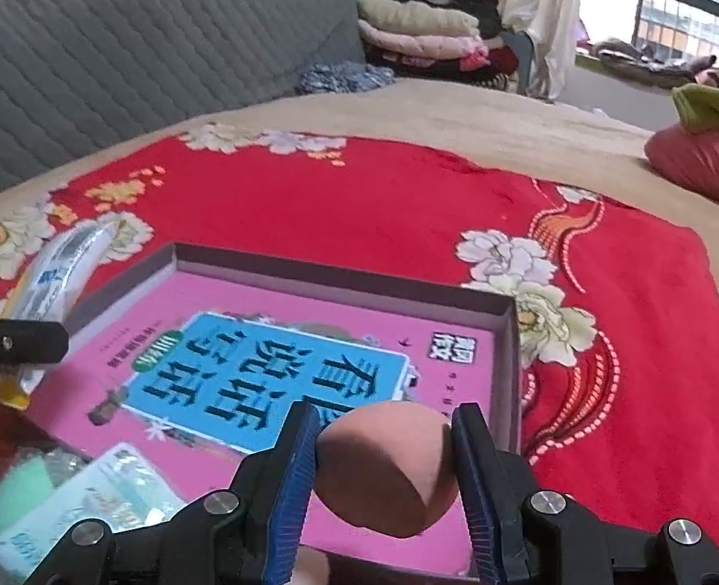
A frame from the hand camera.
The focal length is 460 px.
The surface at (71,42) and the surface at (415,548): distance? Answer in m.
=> 0.882 metres
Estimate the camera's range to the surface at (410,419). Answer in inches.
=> 4.4 inches
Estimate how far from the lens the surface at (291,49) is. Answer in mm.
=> 1261 millimetres
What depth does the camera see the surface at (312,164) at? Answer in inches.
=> 24.2 inches
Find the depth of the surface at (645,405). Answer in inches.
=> 10.4 inches
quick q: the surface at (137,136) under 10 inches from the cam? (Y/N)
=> N
